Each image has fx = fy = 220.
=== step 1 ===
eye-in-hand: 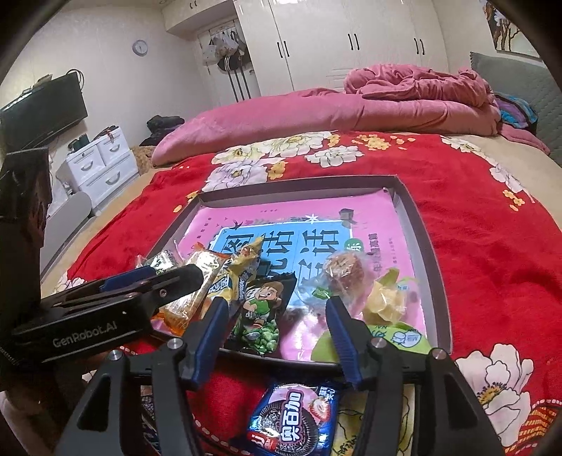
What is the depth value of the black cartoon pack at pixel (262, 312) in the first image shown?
Its depth is about 0.140 m.

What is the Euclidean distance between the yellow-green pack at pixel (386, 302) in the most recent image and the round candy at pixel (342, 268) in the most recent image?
Around 0.044 m, point to point.

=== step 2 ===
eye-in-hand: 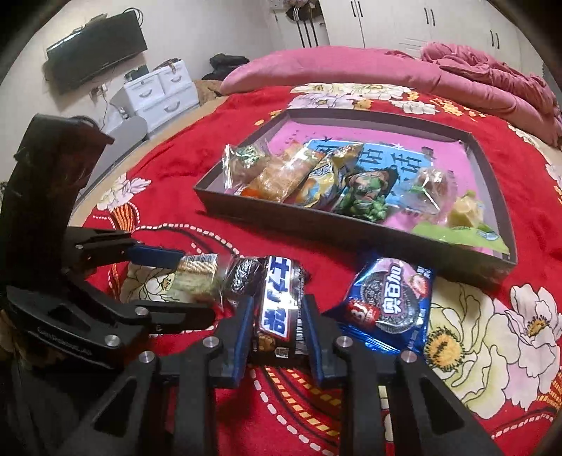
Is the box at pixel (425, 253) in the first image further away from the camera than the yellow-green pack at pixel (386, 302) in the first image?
Yes

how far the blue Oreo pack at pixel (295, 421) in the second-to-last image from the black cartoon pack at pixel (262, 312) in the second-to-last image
It comes to 0.077 m.

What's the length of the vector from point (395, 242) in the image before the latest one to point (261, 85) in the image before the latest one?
Around 2.704 m, point to point.

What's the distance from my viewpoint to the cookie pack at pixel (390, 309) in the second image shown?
About 0.108 m.

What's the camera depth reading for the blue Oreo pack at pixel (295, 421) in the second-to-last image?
Around 0.098 m.

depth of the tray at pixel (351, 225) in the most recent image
About 0.141 m.

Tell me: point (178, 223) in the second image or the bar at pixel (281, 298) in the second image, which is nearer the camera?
The bar at pixel (281, 298) in the second image is nearer.

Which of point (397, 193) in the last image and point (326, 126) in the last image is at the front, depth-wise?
Closer: point (397, 193) in the last image

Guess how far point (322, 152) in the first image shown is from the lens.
Looks like 0.381 m.

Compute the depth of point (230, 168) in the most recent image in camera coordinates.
About 0.236 m from the camera.

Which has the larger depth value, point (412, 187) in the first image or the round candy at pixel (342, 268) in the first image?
Probably point (412, 187) in the first image.

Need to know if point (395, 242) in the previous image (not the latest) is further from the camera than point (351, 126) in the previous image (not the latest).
No

